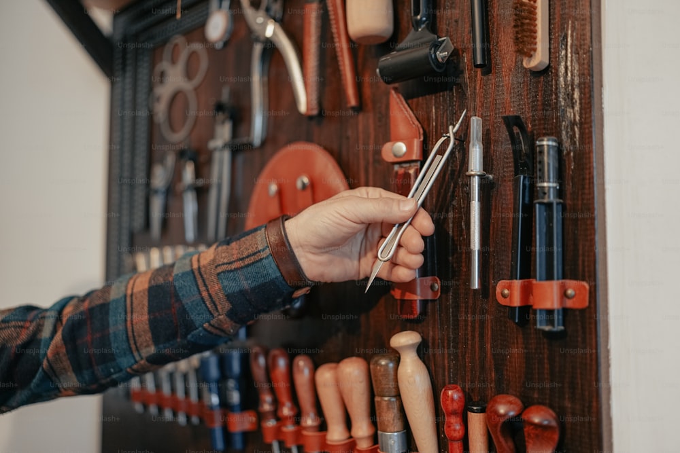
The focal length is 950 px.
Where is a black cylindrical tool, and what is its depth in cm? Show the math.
Position in the image: (549, 226)
Opposite edges: (547, 136), (550, 331)
Size in pixels = sqrt((550 - 547)^2 + (331 - 136)^2) = 195 px
True size: about 14.9 cm
Distance = focal length * true size / size in pixels = 950 * 14.9 / 195 = 72.6 cm
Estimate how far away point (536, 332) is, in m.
0.752
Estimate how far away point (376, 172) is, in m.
0.878
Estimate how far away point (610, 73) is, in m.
0.749
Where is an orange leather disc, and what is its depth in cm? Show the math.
Position in the image: (294, 182)
Opposite edges: (245, 219), (334, 159)
Size in pixels = sqrt((334 - 245)^2 + (219 - 159)^2) = 107 px
True size: about 10.5 cm
Distance = focal length * true size / size in pixels = 950 * 10.5 / 107 = 93.2 cm
